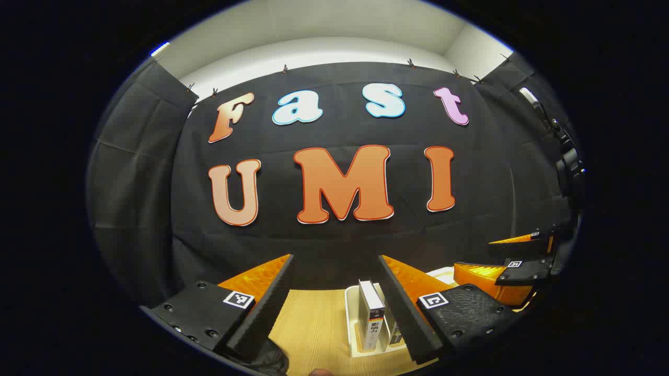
[request] What's the range from the camera to the white-spined book near column 371, row 313 (centimetres)? A rough figure will do. Number only.
[reply] 23
[request] How far back from the lens is the spot at pixel column 366, row 179 (centimetres)? A rough figure will do. Number only.
[reply] 60
[request] Tell me how far into the scene the spot at pixel column 211, row 128 sits, measured from the camera. I need it in centimetres. A rough figure will do. Number only.
[reply] 66
[request] For this image, is the spot at pixel column 303, row 278 less than 28 cm away from the camera?
[reply] No.
[request] depth of the spot at pixel column 300, row 176
I need it in centimetres. A rough figure will do. Number only.
[reply] 61
[request] The spot at pixel column 279, row 150: more than 40 cm from the lens or not?
[reply] Yes.
[request] How far does the camera sit from the spot at pixel column 349, row 178 (centimetres)? A rough figure will do. Number only.
[reply] 60
[request] What distance separates the white-spined book near column 371, row 313 from the spot at pixel column 236, row 241 (centimetres)? A rough figure will do. Number only.
[reply] 66
